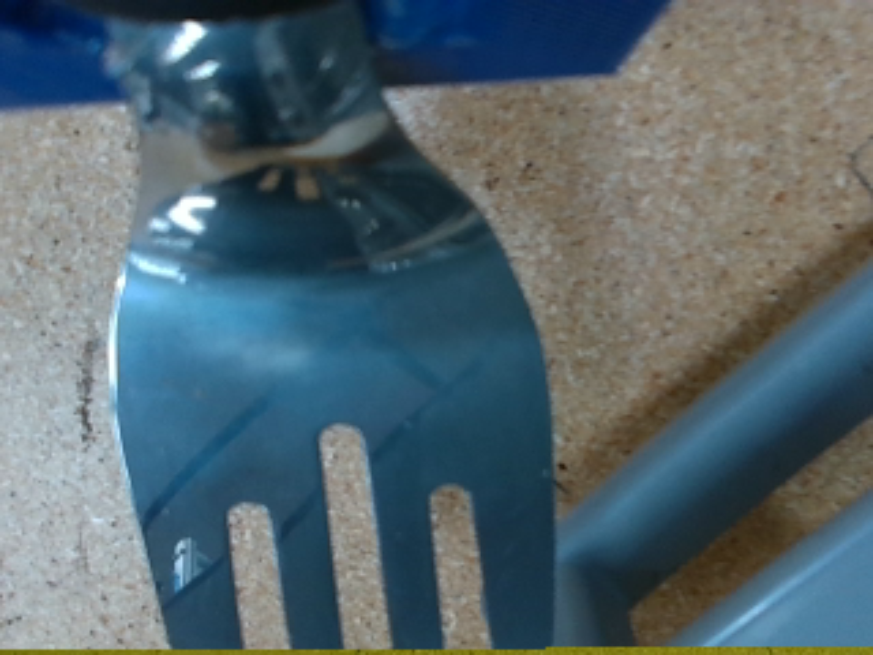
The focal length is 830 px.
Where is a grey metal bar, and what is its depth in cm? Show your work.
Location: (806, 391)
Opposite edges: (682, 417), (756, 501)
Size in the image = √((756 − 682)² + (501 − 417)²) = 112 px
Physical size ≈ 2.0 cm
Depth = focal length × physical size / size in the image = 830 × 2.0 / 112 = 14.8 cm
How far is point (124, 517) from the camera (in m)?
0.19
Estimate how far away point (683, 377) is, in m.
0.17
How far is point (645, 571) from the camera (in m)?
0.15
